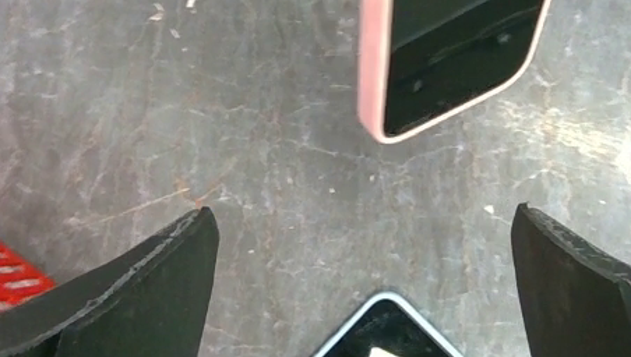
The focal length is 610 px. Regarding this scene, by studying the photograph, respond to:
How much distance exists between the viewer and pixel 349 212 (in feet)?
1.228

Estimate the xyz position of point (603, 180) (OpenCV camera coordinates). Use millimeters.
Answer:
(172, 2, 346)

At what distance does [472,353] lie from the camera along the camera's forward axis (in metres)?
0.356

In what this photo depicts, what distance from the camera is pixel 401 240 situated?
0.367 metres

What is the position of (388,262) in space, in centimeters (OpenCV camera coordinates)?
(4.5, 5.1, 36.8)

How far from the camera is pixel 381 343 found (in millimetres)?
356

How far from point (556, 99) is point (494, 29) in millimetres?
181

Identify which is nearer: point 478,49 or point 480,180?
point 478,49

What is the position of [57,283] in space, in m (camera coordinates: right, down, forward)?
(-0.164, 0.067, 0.408)

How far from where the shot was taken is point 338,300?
0.373m

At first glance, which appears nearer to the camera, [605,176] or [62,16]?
[605,176]

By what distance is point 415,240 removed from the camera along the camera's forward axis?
365 mm

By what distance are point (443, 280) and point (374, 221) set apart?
0.055 metres

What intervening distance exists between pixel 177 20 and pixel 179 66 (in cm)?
3.1

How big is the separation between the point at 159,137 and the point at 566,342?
332 millimetres

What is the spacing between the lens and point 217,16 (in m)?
0.398

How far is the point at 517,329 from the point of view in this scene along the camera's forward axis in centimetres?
35.1

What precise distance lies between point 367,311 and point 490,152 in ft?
0.395

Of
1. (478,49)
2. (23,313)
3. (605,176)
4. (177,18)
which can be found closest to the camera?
(23,313)

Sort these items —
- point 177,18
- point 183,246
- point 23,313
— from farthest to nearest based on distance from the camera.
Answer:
point 177,18 → point 183,246 → point 23,313

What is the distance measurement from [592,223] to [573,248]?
0.865ft

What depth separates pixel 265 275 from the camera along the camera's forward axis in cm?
38.2
